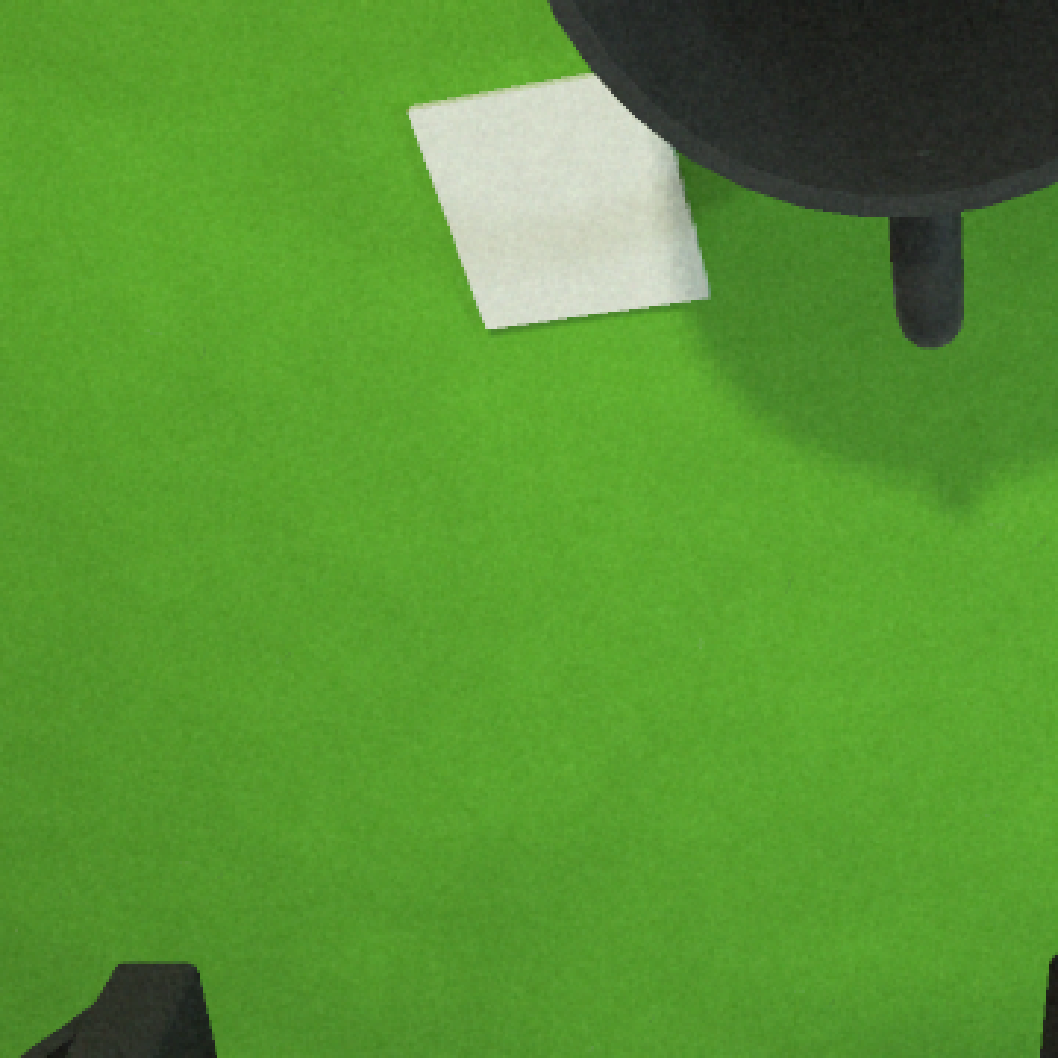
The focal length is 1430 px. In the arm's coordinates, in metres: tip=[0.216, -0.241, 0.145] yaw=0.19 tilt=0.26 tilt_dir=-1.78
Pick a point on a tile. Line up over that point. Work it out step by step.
Tile: at (559, 201)
Going straight down, the gripper lands at: (782, 132)
Error right in the image ≈ -0.041 m
Error up in the image ≈ -0.014 m
Image right, in the arm's axes = (cos(yaw), sin(yaw)) = (cos(0.19), sin(0.19)) = (0.982, 0.189)
Image up, in the arm's axes = (-sin(yaw), cos(yaw)) = (-0.189, 0.982)
Move = error right × image right + error up × image up = -0.041 × (0.982, 0.189) + (-0.014) × (-0.189, 0.982) = (-0.038, -0.021) m
Target = tip + move = (0.216, -0.241) + (-0.038, -0.021) = (0.178, -0.262) m
Length of the move = √((-0.038)² + (-0.021)²) = 0.043 m
Already lined up (within 0.02 m)? 0.043 ≥ 0.02, so no
